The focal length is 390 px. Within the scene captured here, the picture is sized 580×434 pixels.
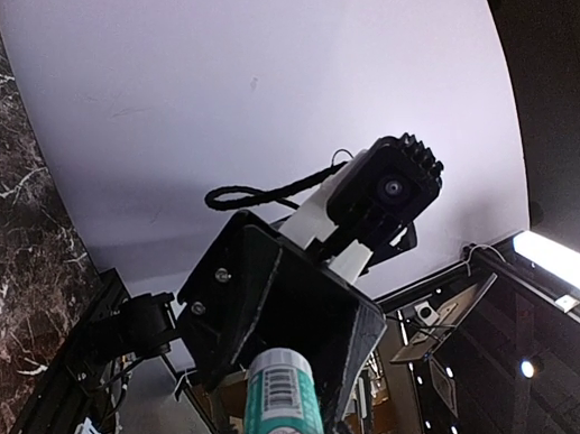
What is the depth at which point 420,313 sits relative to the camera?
0.809m

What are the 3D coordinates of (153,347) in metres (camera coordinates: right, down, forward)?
(-0.183, 0.174, 0.474)

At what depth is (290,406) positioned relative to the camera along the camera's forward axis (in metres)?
0.095

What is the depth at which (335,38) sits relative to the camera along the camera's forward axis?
67.0 cm

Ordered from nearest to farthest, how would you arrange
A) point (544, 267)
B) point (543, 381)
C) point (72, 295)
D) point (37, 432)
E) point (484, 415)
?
point (37, 432)
point (72, 295)
point (544, 267)
point (543, 381)
point (484, 415)

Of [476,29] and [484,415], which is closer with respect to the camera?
[476,29]

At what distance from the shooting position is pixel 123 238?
70.1 cm

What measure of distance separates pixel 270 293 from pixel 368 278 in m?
0.639

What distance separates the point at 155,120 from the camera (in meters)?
0.660

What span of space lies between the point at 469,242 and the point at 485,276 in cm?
10.8

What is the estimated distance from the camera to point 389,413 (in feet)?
15.020

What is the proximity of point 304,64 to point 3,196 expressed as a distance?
546 mm

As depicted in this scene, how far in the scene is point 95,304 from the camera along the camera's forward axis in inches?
22.49

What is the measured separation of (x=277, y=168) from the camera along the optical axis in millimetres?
715

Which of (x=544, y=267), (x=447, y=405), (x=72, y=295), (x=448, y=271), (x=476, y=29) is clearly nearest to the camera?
(x=72, y=295)

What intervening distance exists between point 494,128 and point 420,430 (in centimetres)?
501.0

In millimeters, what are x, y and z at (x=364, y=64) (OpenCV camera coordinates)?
(142, -291, 688)

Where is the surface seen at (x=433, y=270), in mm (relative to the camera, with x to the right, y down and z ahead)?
(322, 118, 817)

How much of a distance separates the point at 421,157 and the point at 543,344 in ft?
12.583

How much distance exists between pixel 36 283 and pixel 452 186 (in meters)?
0.782

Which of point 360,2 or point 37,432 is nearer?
point 37,432

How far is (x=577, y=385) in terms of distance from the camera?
252.5 cm
